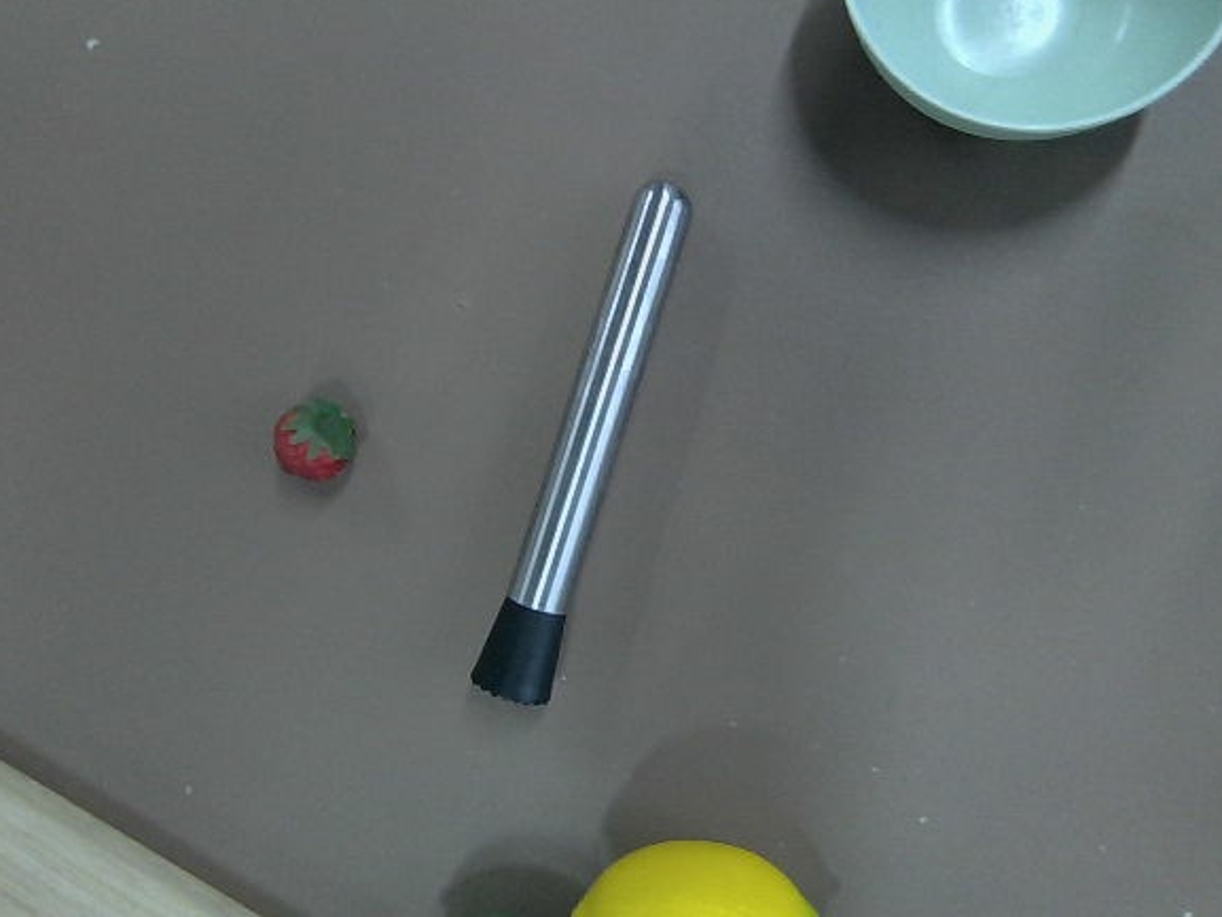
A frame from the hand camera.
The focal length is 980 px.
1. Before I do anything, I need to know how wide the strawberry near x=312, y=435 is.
around 3.0 centimeters
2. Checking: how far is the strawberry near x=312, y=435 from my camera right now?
around 38.2 centimeters
